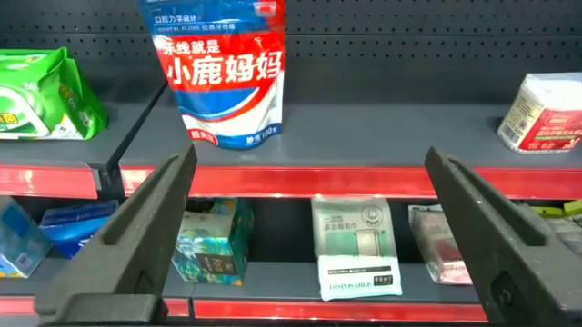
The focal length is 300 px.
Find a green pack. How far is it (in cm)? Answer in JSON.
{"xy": [41, 91], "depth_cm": 37.2}
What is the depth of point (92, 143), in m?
0.43
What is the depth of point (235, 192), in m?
0.39
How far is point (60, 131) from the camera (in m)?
0.42
